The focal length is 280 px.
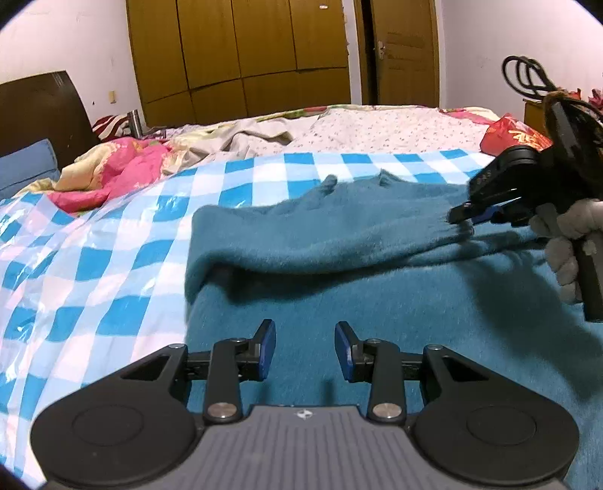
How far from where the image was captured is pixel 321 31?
1574 millimetres

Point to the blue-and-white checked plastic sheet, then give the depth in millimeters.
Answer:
(113, 264), 333 millimeters

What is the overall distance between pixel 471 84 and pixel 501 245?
9.030 feet

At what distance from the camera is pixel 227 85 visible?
175.4 centimetres

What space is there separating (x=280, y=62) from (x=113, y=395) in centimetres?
223.6

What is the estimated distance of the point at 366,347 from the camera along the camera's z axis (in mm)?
105

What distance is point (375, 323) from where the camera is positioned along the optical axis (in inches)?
8.42

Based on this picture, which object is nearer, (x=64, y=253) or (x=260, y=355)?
(x=260, y=355)

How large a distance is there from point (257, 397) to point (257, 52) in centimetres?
220.4

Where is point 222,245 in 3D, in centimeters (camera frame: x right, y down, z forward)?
(-7.1, -1.5, 23.7)

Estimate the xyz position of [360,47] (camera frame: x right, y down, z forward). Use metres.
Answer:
(0.542, -2.069, 2.086)

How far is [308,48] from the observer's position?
1.656m

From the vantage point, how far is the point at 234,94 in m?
1.804

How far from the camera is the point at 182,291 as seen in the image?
0.900 ft

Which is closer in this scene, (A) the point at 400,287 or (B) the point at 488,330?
(B) the point at 488,330

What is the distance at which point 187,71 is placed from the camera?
5.318ft

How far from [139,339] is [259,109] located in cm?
210.0

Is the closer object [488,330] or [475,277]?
[488,330]
